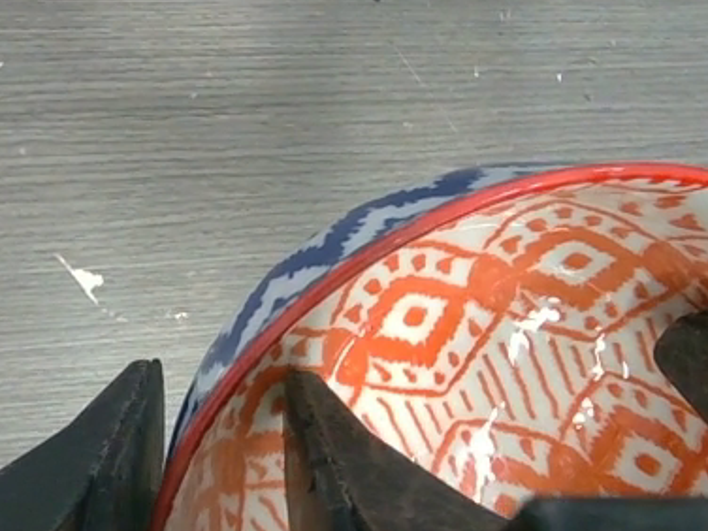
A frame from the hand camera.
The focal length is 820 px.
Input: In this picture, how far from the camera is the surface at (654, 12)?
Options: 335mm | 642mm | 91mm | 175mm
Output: 335mm
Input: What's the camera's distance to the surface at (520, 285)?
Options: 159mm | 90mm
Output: 159mm
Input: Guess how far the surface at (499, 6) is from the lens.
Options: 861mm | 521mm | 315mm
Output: 315mm
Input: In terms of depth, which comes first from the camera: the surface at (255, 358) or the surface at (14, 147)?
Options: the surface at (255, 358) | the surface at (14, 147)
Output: the surface at (255, 358)
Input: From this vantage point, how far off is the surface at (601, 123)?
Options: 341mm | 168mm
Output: 341mm
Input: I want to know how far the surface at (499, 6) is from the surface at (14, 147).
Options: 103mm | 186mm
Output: 186mm
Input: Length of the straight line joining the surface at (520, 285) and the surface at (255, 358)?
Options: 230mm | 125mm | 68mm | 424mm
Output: 68mm
